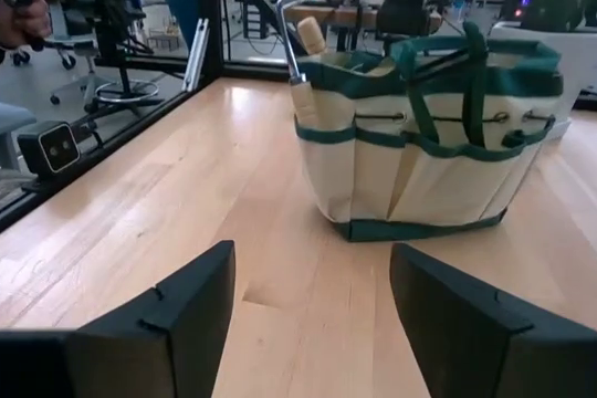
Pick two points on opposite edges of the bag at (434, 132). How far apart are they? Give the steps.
Actual size ≈ 19.3 cm
Edges: (303, 159), (554, 109)
Size in pixels = √((554 − 303)² + (159 − 109)²) = 256 px
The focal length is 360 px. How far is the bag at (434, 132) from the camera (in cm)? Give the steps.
Distance = focal length × actual size / size in pixels = 360 × 19.3 / 256 = 27.1 cm
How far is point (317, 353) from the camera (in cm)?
22.7
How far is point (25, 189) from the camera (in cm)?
36.7
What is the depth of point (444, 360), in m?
0.08
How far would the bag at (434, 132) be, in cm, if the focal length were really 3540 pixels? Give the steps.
Distance = focal length × actual size / size in pixels = 3540 × 19.3 / 256 = 266.9 cm
